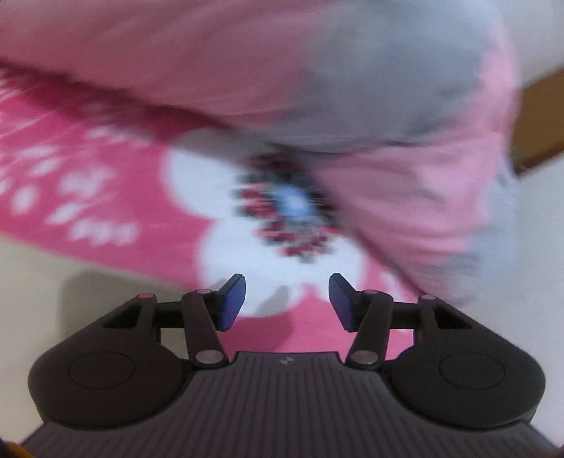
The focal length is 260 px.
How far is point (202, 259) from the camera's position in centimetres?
15.6

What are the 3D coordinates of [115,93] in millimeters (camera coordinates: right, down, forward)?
(-124, -102, 140)

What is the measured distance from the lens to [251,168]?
7.55 inches

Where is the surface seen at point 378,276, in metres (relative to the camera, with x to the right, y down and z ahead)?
(0.087, 0.040, 0.239)

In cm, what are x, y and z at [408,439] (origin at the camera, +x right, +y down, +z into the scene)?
(2.2, 3.8, 3.4)

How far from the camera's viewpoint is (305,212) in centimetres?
20.8

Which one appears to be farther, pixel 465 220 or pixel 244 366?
pixel 465 220

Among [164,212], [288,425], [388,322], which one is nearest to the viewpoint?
[288,425]

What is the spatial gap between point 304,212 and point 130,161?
134 millimetres

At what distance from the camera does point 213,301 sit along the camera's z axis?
0.099 meters

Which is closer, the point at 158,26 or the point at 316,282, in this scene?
the point at 158,26

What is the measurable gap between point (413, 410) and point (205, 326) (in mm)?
62

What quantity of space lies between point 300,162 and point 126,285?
0.161 metres

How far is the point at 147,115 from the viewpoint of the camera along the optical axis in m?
0.155

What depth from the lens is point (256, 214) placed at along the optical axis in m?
0.184

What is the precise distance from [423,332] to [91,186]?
0.182 m

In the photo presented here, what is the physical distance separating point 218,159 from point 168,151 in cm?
3.7

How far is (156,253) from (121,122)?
3.81 inches

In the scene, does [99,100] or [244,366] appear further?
[99,100]

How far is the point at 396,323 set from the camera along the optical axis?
0.297 ft

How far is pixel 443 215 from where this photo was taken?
18.8 centimetres

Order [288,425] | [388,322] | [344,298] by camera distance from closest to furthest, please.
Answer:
[288,425] < [388,322] < [344,298]

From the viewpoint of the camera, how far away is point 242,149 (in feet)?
0.631
